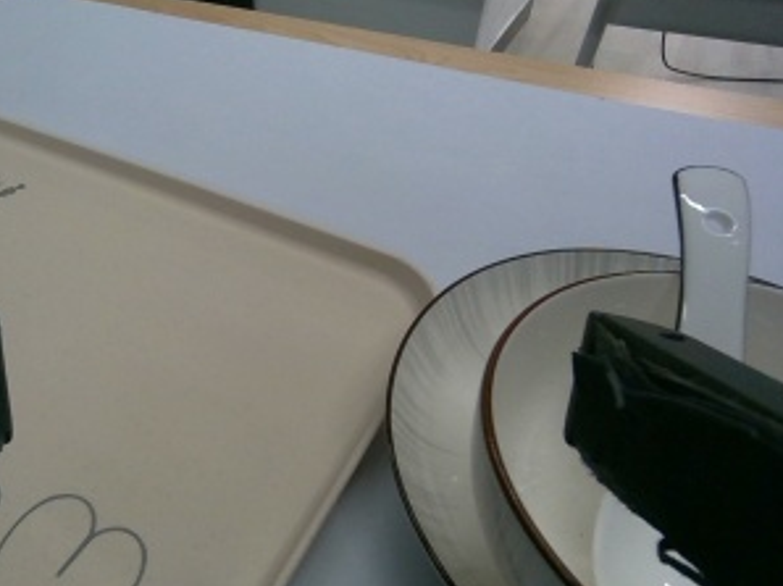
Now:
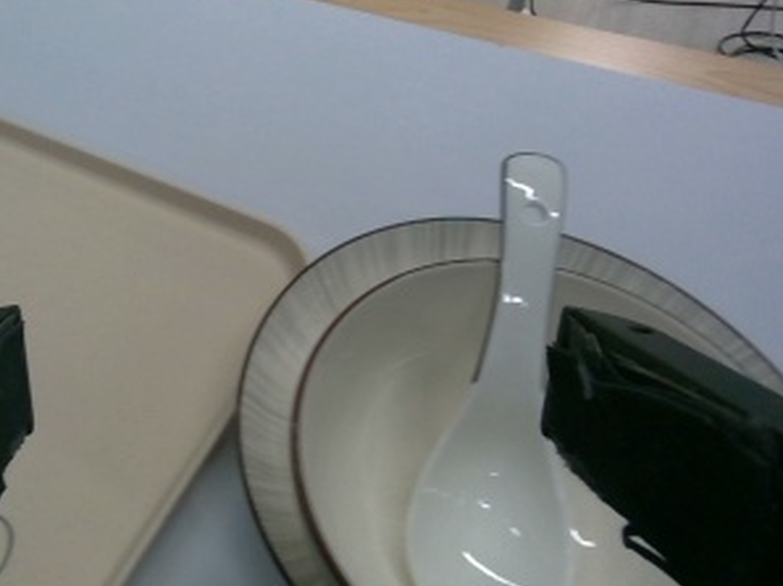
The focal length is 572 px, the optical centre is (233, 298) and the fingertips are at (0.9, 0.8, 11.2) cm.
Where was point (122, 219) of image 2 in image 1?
[237, 250]
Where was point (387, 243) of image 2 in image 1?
[521, 271]
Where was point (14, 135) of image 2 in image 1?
[129, 173]
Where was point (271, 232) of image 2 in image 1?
[392, 264]
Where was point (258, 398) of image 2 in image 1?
[407, 420]
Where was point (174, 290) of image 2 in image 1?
[296, 318]
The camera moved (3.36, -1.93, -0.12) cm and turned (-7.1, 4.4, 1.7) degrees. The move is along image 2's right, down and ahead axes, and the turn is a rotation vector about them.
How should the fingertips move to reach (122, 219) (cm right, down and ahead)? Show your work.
In image 1: (237, 250)
Lens distortion: small
Without the rotation = (237, 250) rotated by (7.1, -4.4, -1.7) degrees = (190, 178)
Parallax in x = 190 - 122 = 68 px
Pixels from centre = 190 - 233 = -43 px
Depth = (focal length * move right - pixels from centre * move ahead) / parallax = (572 * 3.36 - (-43) * (-0.12)) / 68 = (1921.92 - 5.16) / 68 = 1916.76 / 68 = 28.2 cm
Right of the camera = (x - centre x) * depth / focal length = (122 - 233) * 28.2 / 572 = -5.5 cm
Down from the camera = (y - centre y) * depth / focal length = (219 - 298) * 28.2 / 572 = -3.9 cm
From the fingertips = (right, down, depth) - fingertips = (-5.5, -3.9, 28.2) - (0.9, 0.8, 11.2) = (-6.4, -4.7, 17.0) cm
Between the fingers? no
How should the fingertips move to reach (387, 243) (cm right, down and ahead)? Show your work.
In image 1: (521, 271)
Lens distortion: small
Without the rotation = (521, 271) rotated by (7.1, -4.4, -1.7) degrees = (470, 194)
Parallax in x = 470 - 387 = 83 px
Pixels from centre = 470 - 233 = 237 px
Depth = (focal length * move right - pixels from centre * move ahead) / parallax = (572 * 3.36 - 237 * (-0.12)) / 83 = (1921.92 - (-28.44)) / 83 = 1950.36 / 83 = 23.5 cm
Right of the camera = (x - centre x) * depth / focal length = (387 - 233) * 23.5 / 572 = 6.3 cm
Down from the camera = (y - centre y) * depth / focal length = (243 - 298) * 23.5 / 572 = -2.3 cm
From the fingertips = (right, down, depth) - fingertips = (6.3, -2.3, 23.5) - (0.9, 0.8, 11.2) = (5.4, -3.1, 12.3) cm
Between the fingers? no
